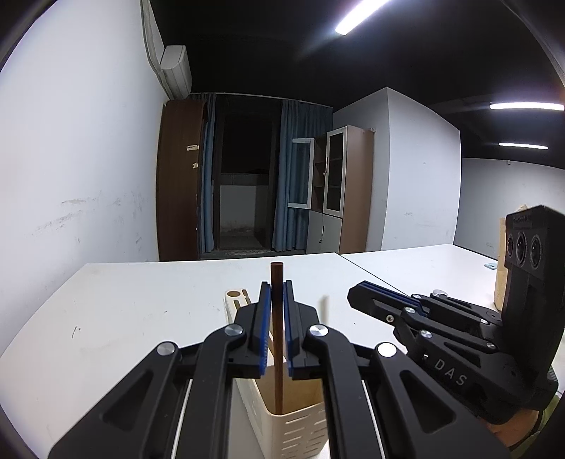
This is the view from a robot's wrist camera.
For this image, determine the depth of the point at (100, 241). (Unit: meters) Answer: 0.884 meters
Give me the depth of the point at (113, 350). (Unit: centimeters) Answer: 30.5 centimeters
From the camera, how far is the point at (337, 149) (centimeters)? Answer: 240.4 centimeters
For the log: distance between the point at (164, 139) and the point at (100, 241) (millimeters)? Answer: 1524 millimeters
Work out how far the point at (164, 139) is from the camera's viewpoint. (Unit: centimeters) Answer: 193.1 centimeters
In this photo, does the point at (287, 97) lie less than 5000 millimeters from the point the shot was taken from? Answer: Yes
